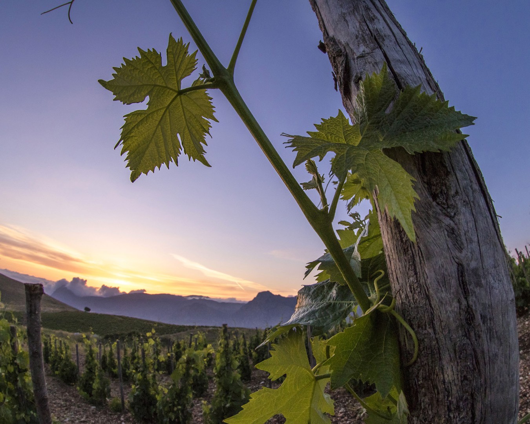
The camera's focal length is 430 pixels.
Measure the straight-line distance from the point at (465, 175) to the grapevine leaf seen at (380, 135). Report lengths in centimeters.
approx 6.1 centimeters
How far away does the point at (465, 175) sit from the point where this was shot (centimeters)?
Looks like 28.4 centimeters.
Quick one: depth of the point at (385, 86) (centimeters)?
Close to 28.5 centimeters.
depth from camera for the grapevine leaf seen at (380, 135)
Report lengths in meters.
It's 0.283 meters away.
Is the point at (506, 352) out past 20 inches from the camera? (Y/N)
N
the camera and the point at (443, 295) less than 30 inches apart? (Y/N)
Y
